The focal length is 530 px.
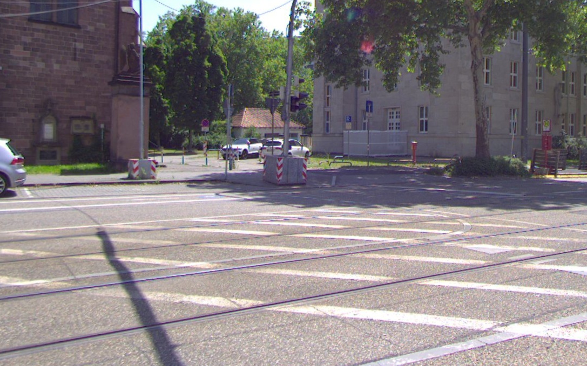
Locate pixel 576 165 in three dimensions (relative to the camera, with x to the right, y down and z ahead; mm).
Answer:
(16358, -961, 29553)

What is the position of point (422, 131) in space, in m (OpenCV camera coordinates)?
(9.73, -3.78, 39.44)

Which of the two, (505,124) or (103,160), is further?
(505,124)

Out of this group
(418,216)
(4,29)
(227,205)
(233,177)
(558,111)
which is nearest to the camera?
(418,216)

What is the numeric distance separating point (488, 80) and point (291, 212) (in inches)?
1266

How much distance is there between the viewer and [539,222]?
30.7 ft

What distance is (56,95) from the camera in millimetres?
21712

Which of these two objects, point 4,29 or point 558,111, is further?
point 558,111

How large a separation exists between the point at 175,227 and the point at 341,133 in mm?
34602

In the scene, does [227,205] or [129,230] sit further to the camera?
[227,205]

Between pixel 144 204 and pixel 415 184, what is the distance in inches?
364

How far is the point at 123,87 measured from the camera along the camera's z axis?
67.0 ft

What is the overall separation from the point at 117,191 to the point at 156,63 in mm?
47092

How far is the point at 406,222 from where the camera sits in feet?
30.3

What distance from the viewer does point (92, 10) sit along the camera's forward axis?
22.2 metres

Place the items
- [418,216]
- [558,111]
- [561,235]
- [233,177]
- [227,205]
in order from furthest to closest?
[558,111] → [233,177] → [227,205] → [418,216] → [561,235]

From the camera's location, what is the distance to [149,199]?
1341cm

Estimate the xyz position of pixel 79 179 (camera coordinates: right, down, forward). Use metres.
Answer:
(-6.54, -0.15, 17.00)

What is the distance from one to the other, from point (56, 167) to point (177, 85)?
1275 inches

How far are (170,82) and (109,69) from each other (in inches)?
1158

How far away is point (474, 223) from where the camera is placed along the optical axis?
9194mm

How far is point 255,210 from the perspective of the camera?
36.1ft

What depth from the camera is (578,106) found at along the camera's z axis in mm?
44292
